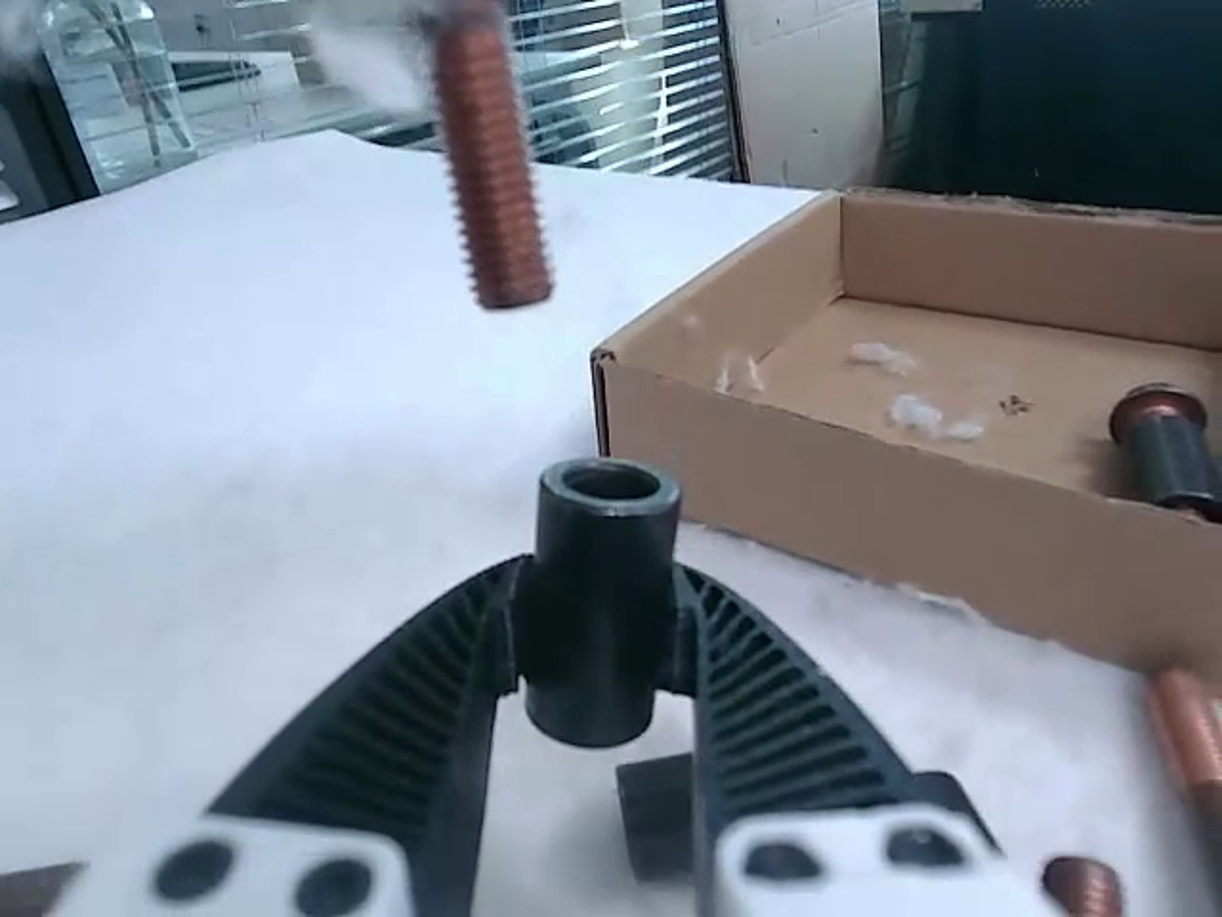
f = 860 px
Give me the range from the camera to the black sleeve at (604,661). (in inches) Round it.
~5 in

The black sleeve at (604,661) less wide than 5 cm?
Yes

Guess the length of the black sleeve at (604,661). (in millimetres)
~43 mm

